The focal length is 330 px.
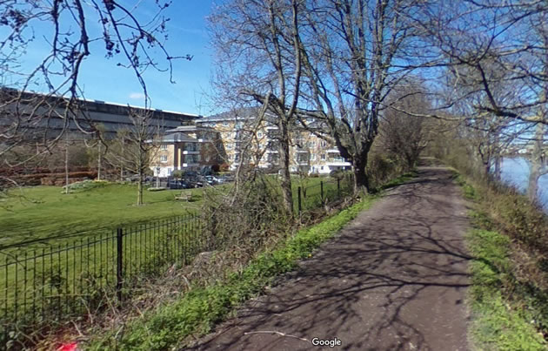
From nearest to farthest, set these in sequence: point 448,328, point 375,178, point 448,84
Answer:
1. point 448,328
2. point 448,84
3. point 375,178

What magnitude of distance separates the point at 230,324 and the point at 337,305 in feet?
4.69

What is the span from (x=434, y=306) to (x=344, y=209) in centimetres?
860

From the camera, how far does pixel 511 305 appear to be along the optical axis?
442 cm

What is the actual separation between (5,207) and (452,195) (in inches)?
701

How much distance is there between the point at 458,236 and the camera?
828 centimetres

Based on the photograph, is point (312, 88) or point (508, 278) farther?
point (312, 88)

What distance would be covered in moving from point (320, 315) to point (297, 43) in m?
8.23

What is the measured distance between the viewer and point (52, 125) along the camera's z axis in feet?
10.7

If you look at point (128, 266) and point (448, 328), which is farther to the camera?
point (128, 266)

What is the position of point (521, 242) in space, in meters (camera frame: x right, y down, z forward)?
(6.42, 1.74, 8.54)

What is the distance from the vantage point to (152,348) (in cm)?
335

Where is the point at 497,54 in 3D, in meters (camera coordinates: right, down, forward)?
(3.34, -1.80, 4.91)

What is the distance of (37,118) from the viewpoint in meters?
2.85

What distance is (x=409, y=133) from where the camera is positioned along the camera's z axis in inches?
1157

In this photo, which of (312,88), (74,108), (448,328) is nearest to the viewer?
(74,108)

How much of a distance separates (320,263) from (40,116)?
4.86 m

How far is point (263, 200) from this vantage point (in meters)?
8.84

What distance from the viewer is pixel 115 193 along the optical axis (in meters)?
29.1

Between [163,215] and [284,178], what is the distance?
9274 millimetres

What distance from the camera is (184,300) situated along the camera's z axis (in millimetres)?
4598

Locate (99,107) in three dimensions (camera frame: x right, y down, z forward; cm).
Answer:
(-1607, -625, 3034)

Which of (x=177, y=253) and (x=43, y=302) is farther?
(x=177, y=253)
